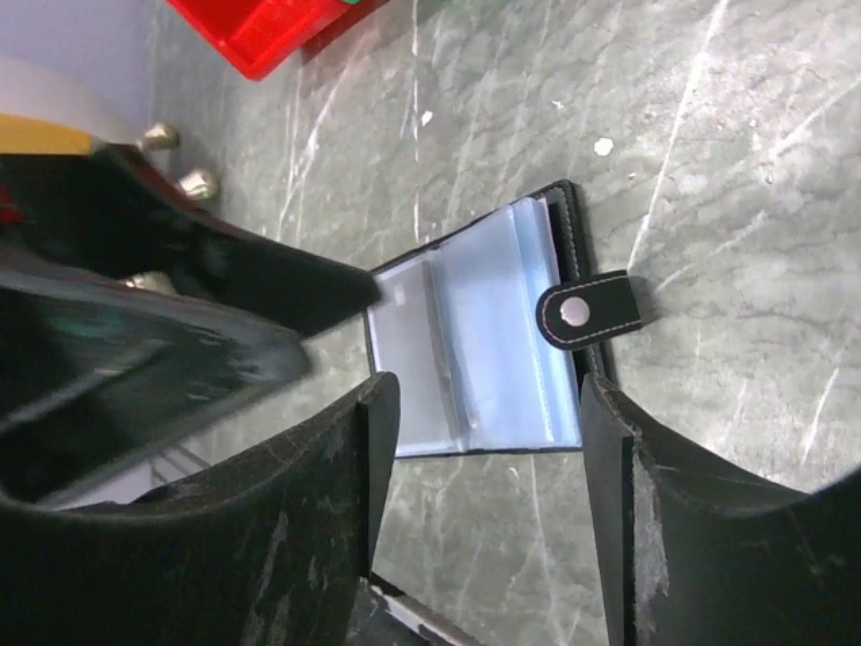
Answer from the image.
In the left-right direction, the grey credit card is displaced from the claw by 1.9 in to the left.
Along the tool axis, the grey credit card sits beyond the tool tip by 4.0 in.
